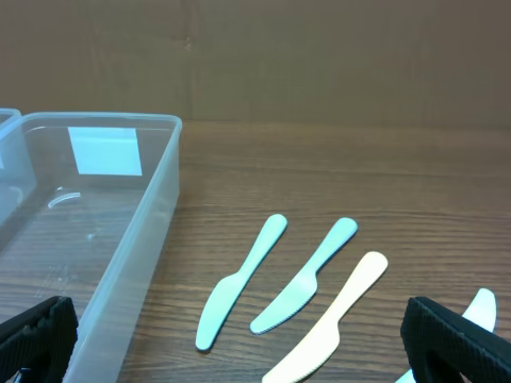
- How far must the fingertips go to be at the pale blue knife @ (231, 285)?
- The pale blue knife @ (231, 285) lies roughly 22.2 cm from the fingertips.
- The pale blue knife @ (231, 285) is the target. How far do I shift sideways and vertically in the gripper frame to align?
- Aligning the claw with the pale blue knife @ (231, 285) in the gripper's own frame takes 0.4 cm left and 13.6 cm down.
